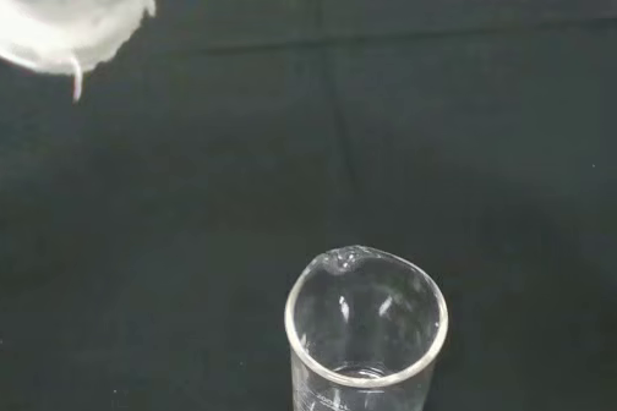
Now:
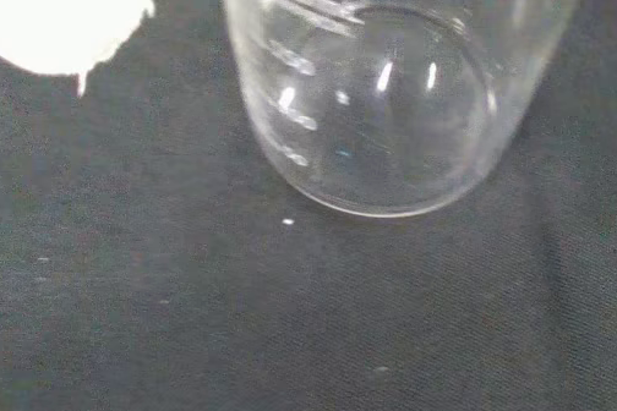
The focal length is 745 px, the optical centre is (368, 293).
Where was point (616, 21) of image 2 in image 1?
[465, 370]
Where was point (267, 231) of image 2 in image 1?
out of view
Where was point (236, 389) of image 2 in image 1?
out of view
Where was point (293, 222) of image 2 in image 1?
out of view
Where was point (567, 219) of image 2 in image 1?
out of view
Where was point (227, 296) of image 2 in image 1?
out of view
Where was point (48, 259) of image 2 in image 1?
out of view
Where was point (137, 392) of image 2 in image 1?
out of view
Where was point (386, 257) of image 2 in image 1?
out of view
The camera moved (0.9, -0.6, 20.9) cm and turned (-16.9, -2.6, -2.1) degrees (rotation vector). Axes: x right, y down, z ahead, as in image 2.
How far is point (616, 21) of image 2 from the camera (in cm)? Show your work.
Same point in image 1: (465, 370)
Lens distortion: small
Without the rotation = (465, 370) rotated by (16.9, 2.6, 2.1) degrees = (502, 152)
Parallax in y = 152 - 21 = 131 px
Pixels from centre = 152 - 293 = -141 px
Depth = (focal length × move down - pixels from centre × move ahead) / parallax = (745 × (-0.6) - (-141) × 20.9) / 131 = (-447 - (-2946.9)) / 131 = 2499.9 / 131 = 19.1 cm
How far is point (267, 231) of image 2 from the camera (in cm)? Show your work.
Same point in image 1: out of view, so can't triangulate
Depth ≈ 17.1 cm
